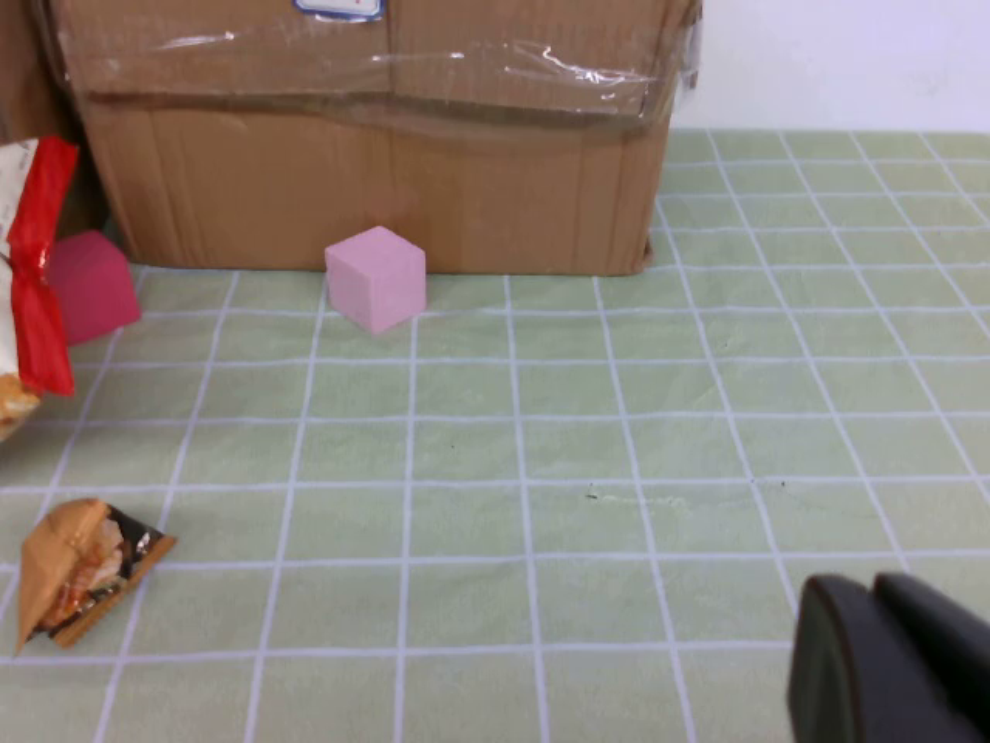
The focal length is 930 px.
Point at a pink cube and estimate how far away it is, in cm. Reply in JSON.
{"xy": [376, 279], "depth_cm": 40.6}
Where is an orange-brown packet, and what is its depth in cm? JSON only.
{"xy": [78, 565], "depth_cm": 30.6}
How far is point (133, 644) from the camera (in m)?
0.303
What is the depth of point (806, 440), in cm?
38.4
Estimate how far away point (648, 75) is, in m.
0.381
